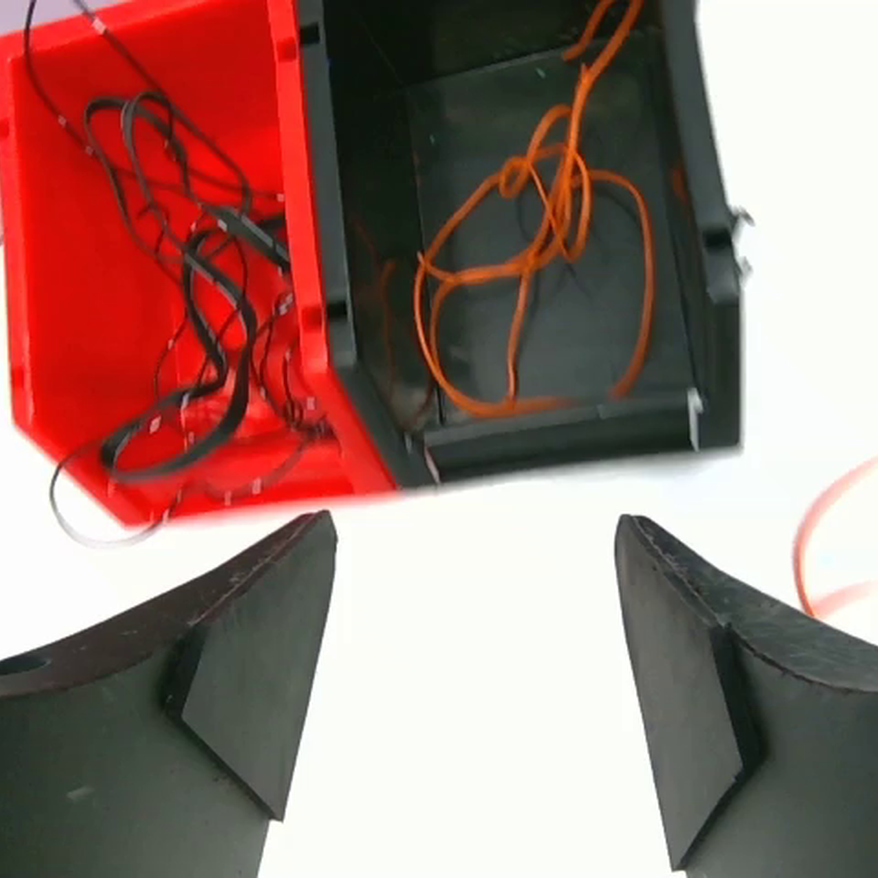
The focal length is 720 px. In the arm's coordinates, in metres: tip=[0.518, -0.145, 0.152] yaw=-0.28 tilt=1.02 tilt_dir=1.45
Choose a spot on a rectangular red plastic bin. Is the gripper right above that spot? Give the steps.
Rectangular red plastic bin: pixel (97, 311)
Going straight down, the gripper lands at: (573, 528)
Offset right in the image: about -0.174 m
Offset up in the image: about 0.084 m
Image right, in the arm's axes = (cos(yaw), sin(yaw)) = (cos(-0.28), sin(-0.28)) = (0.961, -0.276)
Image up, in the arm's axes = (-sin(yaw), cos(yaw)) = (0.276, 0.961)
Move = offset right * image right + offset up * image up = -0.174 * (0.961, -0.276) + 0.084 * (0.276, 0.961) = (-0.144, 0.129) m
Goal = tip + move = (0.518, -0.145) + (-0.144, 0.129) = (0.374, -0.016) m
Length of the move = sqrt((-0.144)^2 + 0.129^2) = 0.193 m
Lined up (within 0.02 m)? 0.193 >= 0.02, so no
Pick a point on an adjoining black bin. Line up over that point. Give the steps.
Adjoining black bin: pixel (427, 90)
Going straight down, the gripper lands at: (573, 528)
Offset right in the image: about -0.053 m
Offset up in the image: about 0.177 m
Image right, in the arm's axes = (cos(yaw), sin(yaw)) = (cos(-0.28), sin(-0.28)) = (0.961, -0.276)
Image up, in the arm's axes = (-sin(yaw), cos(yaw)) = (0.276, 0.961)
Move = offset right * image right + offset up * image up = -0.053 * (0.961, -0.276) + 0.177 * (0.276, 0.961) = (-0.002, 0.185) m
Goal = tip + move = (0.518, -0.145) + (-0.002, 0.185) = (0.516, 0.040) m
Length of the move = sqrt((-0.002)^2 + 0.185^2) = 0.185 m
Lined up before the move (within 0.02 m)? 0.185 >= 0.02, so no
